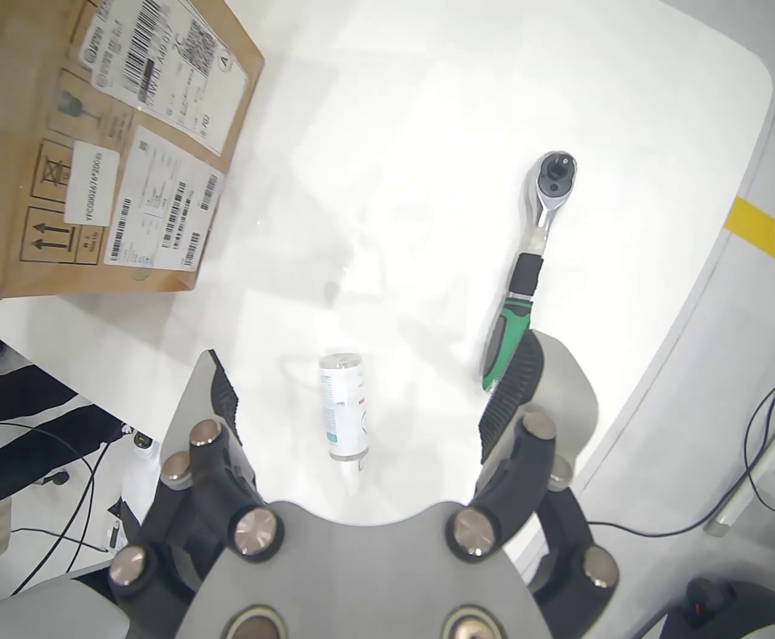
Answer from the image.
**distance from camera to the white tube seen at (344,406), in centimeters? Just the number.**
26.6

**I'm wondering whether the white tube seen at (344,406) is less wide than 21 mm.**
no

